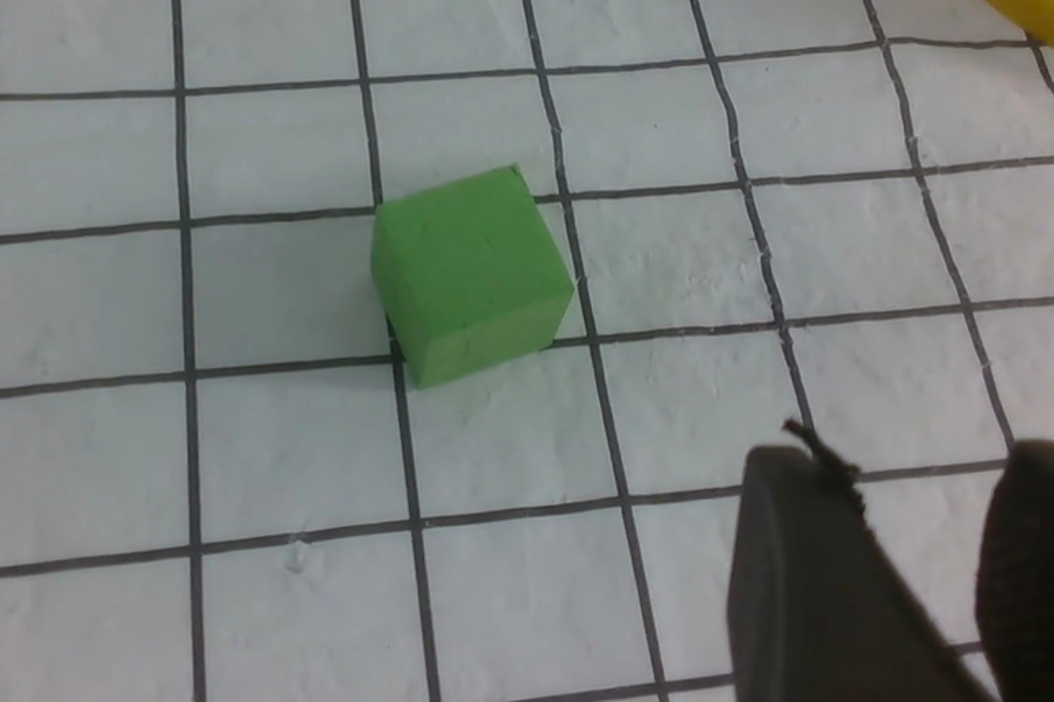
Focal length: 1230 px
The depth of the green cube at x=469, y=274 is 27.0 centimetres.
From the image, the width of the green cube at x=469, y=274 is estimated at 4.4 centimetres.
